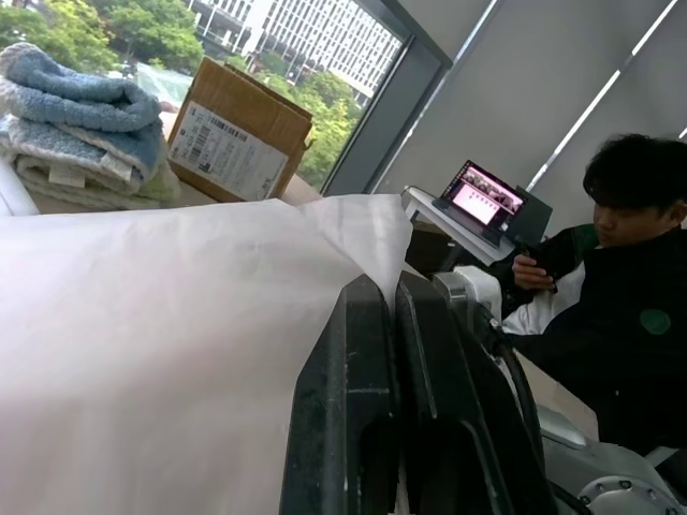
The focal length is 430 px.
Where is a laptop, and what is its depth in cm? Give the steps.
Location: (478, 201)
Edge pixels: (451, 183), (511, 223)
Apparent size = sqrt((511 - 451)**2 + (223 - 183)**2) = 72 px
True size ~ 18.4 cm
Distance from the camera = focal length * true size / apparent size = 430 * 18.4 / 72 = 109.9 cm
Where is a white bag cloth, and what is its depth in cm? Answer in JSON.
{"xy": [161, 329], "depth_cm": 9.3}
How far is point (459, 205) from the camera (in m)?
1.111
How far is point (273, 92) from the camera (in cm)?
49.9
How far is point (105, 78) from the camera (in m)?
0.360
